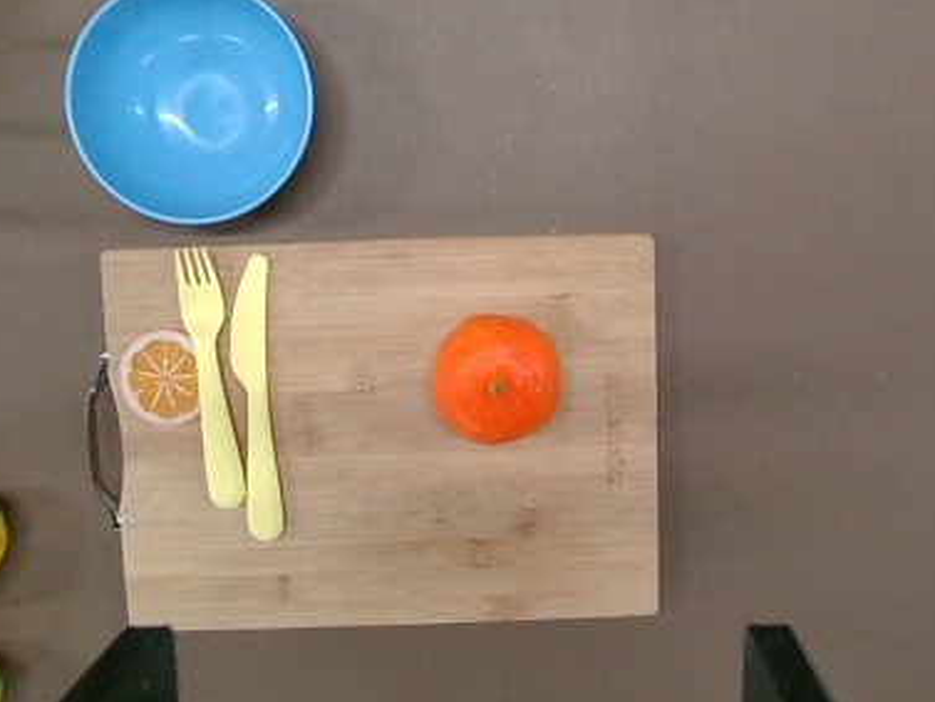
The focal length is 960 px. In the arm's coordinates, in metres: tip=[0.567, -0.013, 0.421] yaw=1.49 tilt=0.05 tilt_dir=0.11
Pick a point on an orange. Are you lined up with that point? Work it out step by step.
Orange: at (497, 365)
Going straight down, the gripper lands at: (500, 296)
Offset right in the picture ≈ -0.003 m
Offset up in the picture ≈ -0.029 m
Picture right, in the arm's axes = (cos(yaw), sin(yaw)) = (cos(1.49), sin(1.49)) = (0.081, 0.997)
Picture up, in the arm's axes = (-sin(yaw), cos(yaw)) = (-0.997, 0.081)
Move = offset right × picture right + offset up × picture up = -0.003 × (0.081, 0.997) + (-0.029) × (-0.997, 0.081) = (0.029, -0.005) m
Target = tip + move = (0.567, -0.013) + (0.029, -0.005) = (0.596, -0.018) m
Length of the move = √(0.029² + (-0.005)²) = 0.029 m
Lined up (within 0.02 m)? 0.029 ≥ 0.02, so no
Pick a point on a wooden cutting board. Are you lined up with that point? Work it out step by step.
Wooden cutting board: at (420, 527)
Going straight down, the gripper lands at: (500, 296)
Offset right in the picture ≈ -0.053 m
Offset up in the picture ≈ -0.141 m
Picture right, in the arm's axes = (cos(yaw), sin(yaw)) = (cos(1.49), sin(1.49)) = (0.081, 0.997)
Picture up, in the arm's axes = (-sin(yaw), cos(yaw)) = (-0.997, 0.081)
Move = offset right × picture right + offset up × picture up = -0.053 × (0.081, 0.997) + (-0.141) × (-0.997, 0.081) = (0.136, -0.064) m
Target = tip + move = (0.567, -0.013) + (0.136, -0.064) = (0.703, -0.077) m
Length of the move = √(0.136² + (-0.064)²) = 0.150 m
Lined up (within 0.02 m)? 0.150 ≥ 0.02, so no
